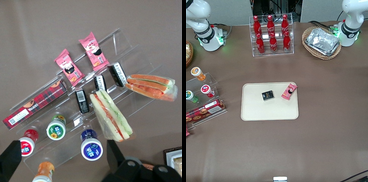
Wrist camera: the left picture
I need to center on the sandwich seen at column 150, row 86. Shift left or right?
right
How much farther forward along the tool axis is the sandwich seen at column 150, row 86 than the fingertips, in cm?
approx. 20.2 cm
